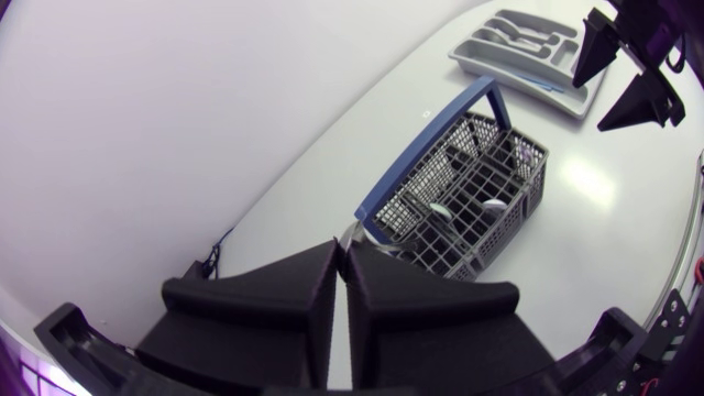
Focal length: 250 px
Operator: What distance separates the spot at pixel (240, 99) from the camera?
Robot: Roughly 62.1 centimeters
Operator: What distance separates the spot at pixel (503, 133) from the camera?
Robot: Roughly 26.8 centimeters
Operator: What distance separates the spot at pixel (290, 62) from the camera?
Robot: Roughly 62.2 centimeters
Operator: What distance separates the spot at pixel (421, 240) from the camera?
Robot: Roughly 27.2 centimeters
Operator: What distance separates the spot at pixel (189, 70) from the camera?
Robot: Roughly 51.8 centimeters
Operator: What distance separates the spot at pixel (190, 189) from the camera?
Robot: Roughly 69.2 centimeters
